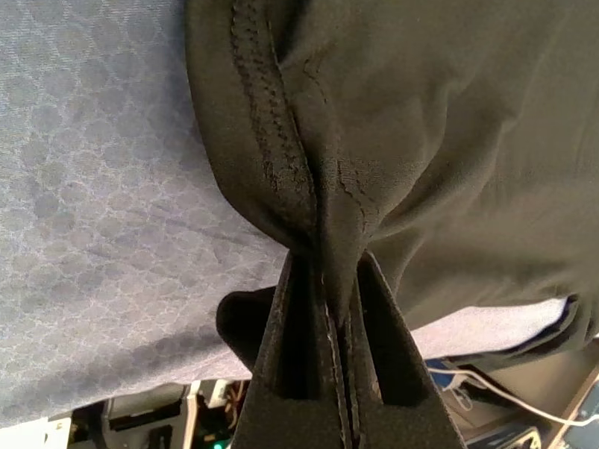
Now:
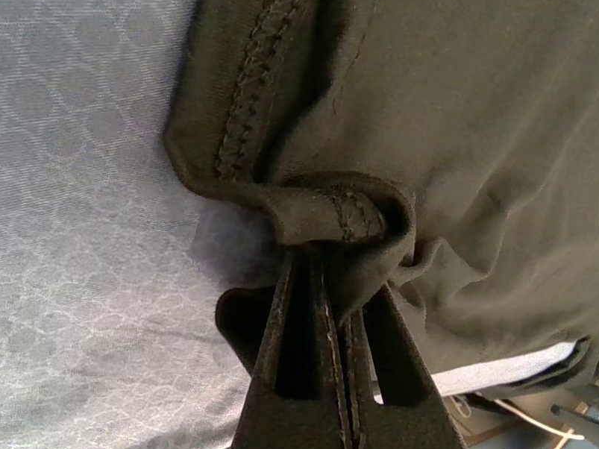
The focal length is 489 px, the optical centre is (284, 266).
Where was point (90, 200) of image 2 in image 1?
[106, 65]
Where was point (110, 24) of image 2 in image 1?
out of view
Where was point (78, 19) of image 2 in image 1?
out of view
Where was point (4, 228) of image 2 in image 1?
[34, 83]
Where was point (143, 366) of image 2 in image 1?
[152, 253]
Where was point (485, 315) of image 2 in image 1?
[470, 254]
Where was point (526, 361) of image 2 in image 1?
[518, 317]
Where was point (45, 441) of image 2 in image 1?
[64, 324]
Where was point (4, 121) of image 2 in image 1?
out of view
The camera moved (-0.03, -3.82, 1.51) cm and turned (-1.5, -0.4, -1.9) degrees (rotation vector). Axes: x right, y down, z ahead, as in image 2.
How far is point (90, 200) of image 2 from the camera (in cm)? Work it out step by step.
In image 1: (106, 65)
Lens distortion: small
Without the rotation = (106, 65) rotated by (1.5, 0.4, 1.9) degrees = (115, 45)
Shift in y = 45 - 200 = -155 px
Pixels from centre = 45 - 266 = -221 px
Depth = (focal length * move down - pixels from centre * move ahead) / shift = (489 * (-3.82) - (-221) * 1.51) / (-155) = (-1867.98 - (-333.71)) / (-155) = -1534.27 / (-155) = 9.9 cm
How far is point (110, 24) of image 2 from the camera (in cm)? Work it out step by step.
In image 1: out of view, so can't triangulate
Depth ~ 8.2 cm
